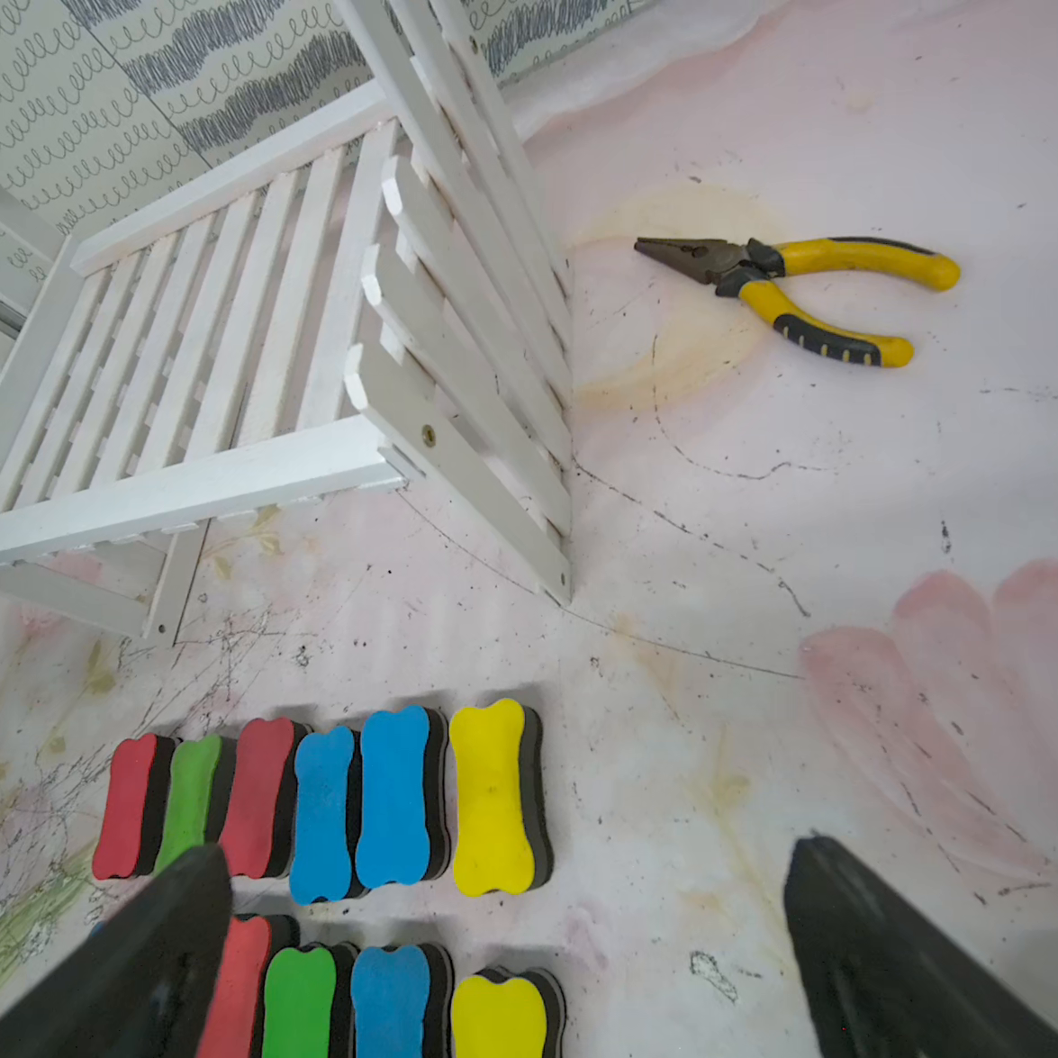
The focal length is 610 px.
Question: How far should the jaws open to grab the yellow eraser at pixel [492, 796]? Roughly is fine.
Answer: 36 mm

